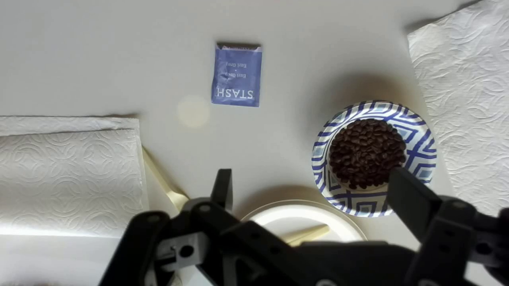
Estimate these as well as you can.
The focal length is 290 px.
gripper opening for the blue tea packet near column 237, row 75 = 6.2 centimetres
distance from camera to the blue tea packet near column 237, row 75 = 38.6 centimetres
